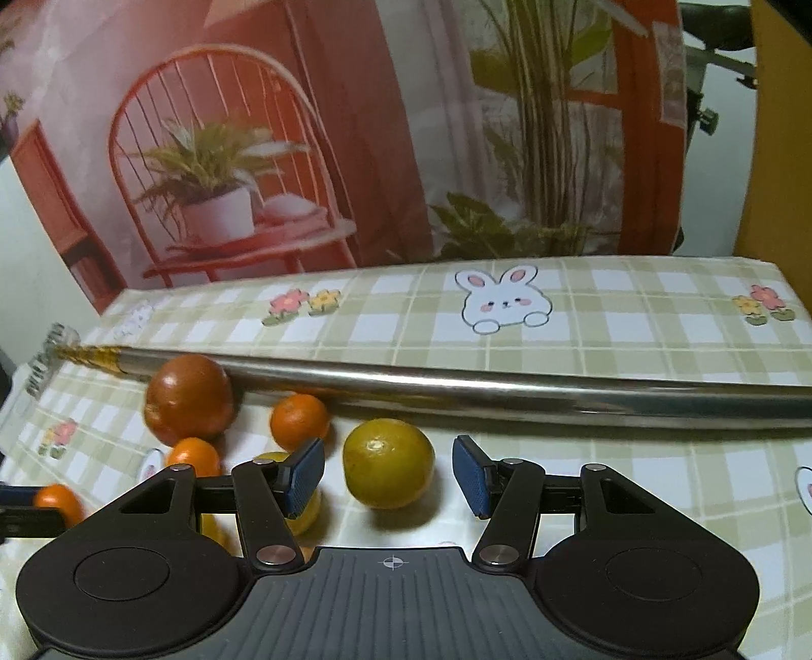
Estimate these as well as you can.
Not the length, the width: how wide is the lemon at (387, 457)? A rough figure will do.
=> 0.04 m
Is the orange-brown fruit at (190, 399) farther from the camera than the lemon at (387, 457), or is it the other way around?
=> the orange-brown fruit
